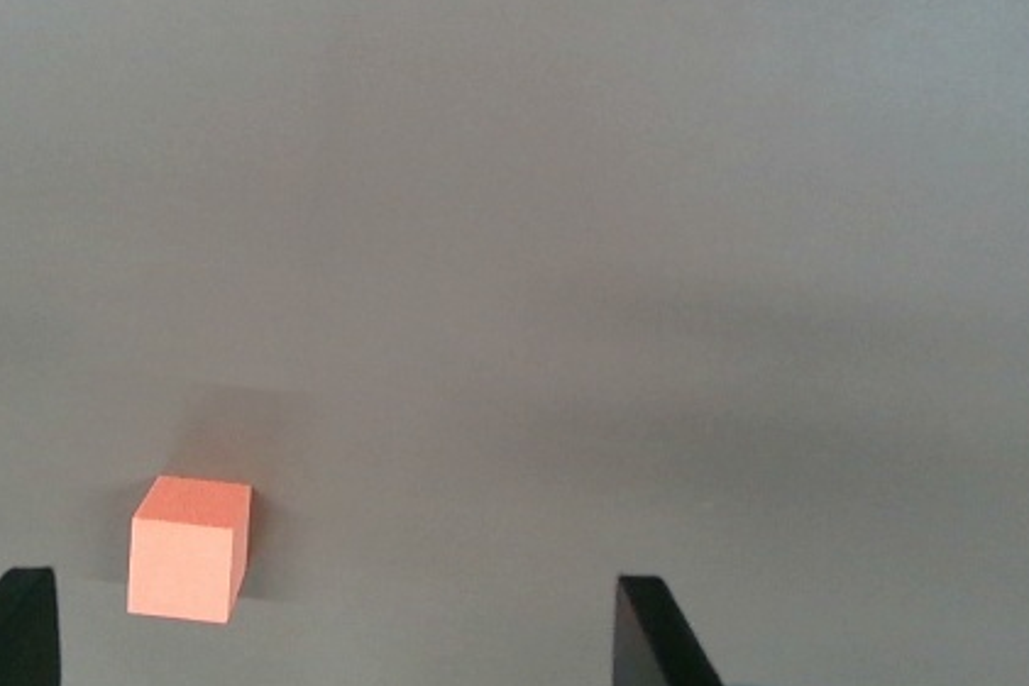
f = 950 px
Wider than 9.5 cm? I mean the orange block at <191, 523>. Yes or no?
Answer:
no
